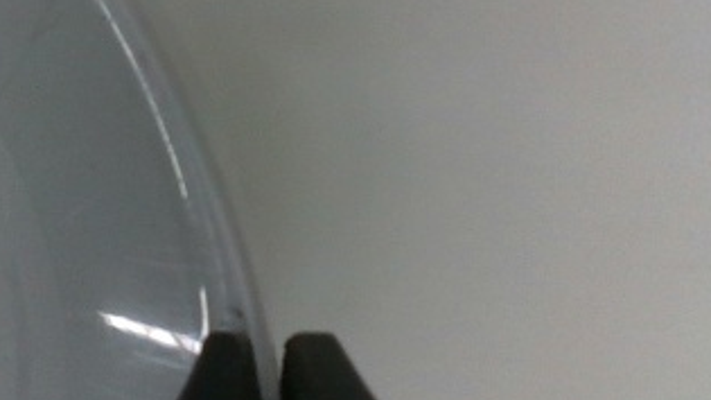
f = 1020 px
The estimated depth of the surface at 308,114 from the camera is 26.1 centimetres.
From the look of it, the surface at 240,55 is 26.0 centimetres from the camera.
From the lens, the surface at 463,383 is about 26.5 centimetres away.
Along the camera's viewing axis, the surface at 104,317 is 13.9 centimetres out.
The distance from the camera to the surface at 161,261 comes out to 13.9 centimetres.
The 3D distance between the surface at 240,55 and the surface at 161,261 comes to 12.9 centimetres.
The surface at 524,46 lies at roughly 25.5 centimetres from the camera.
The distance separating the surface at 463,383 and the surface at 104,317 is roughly 14.3 centimetres.
